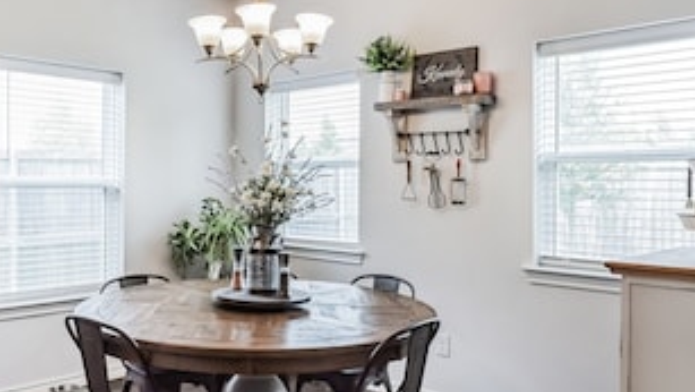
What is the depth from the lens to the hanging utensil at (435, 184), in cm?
404.7
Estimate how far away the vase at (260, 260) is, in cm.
307.0
